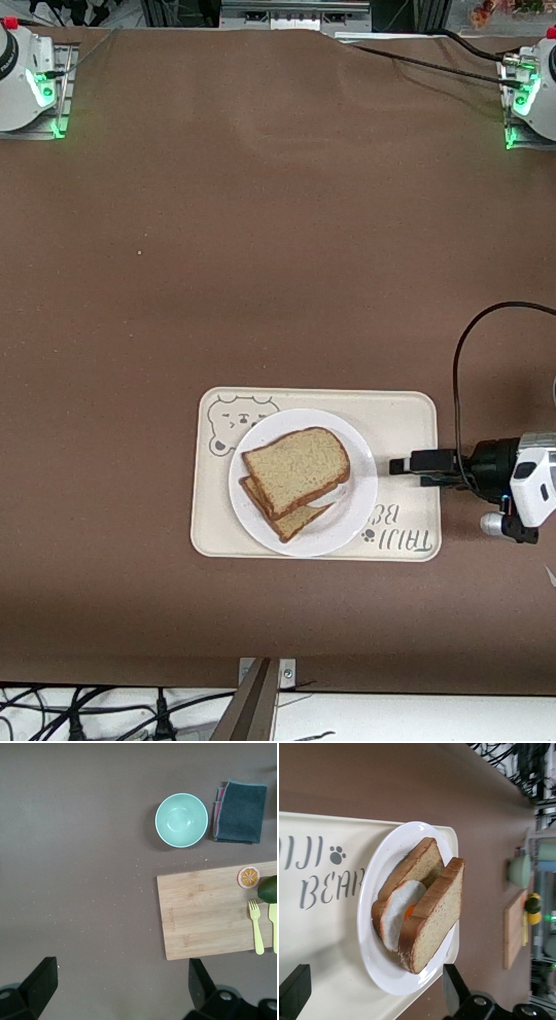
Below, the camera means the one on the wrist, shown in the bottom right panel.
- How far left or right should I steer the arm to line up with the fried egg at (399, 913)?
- Right by 1.9 cm
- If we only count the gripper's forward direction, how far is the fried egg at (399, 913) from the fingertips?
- Approx. 10.4 cm
